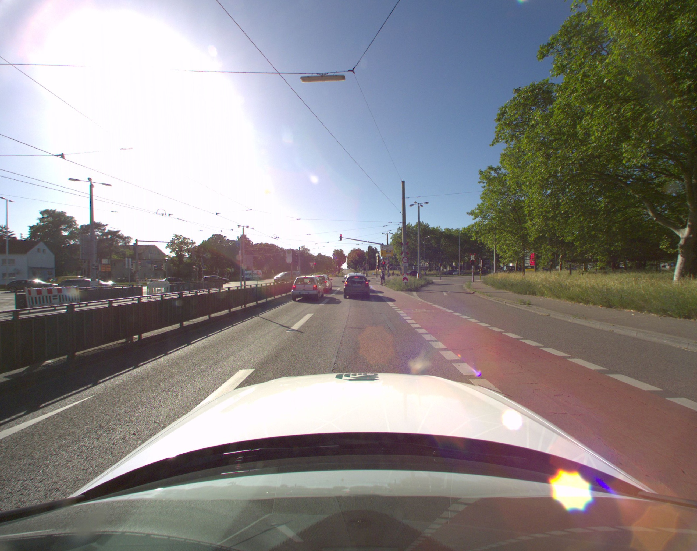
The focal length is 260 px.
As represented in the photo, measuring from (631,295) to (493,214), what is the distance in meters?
26.3

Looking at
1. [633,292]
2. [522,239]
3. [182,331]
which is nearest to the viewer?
[182,331]

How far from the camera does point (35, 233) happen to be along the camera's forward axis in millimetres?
64656

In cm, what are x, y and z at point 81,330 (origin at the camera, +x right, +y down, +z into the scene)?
(-498, 103, 478)

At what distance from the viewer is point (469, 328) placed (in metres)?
7.22

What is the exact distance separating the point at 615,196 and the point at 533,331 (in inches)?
883

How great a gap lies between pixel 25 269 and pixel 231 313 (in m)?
74.4

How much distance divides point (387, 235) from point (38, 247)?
7893cm

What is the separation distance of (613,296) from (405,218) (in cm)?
1746

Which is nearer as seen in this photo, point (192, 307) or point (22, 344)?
point (22, 344)

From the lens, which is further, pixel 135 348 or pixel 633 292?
pixel 633 292

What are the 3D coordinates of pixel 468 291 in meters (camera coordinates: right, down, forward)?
(9.39, 1.43, 21.26)

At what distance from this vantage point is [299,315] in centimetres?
990

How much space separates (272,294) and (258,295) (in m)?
2.28

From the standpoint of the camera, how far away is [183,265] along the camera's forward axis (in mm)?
62715

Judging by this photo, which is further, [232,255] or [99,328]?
[232,255]

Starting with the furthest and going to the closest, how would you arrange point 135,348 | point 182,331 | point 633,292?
1. point 633,292
2. point 182,331
3. point 135,348

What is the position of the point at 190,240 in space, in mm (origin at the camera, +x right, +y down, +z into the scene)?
(-46361, -9459, 74170)

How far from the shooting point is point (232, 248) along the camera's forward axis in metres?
73.1

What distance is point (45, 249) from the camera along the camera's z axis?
2264 inches

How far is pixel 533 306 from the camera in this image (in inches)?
433

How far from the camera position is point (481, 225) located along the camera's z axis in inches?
1212

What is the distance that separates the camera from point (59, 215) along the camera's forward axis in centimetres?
6761
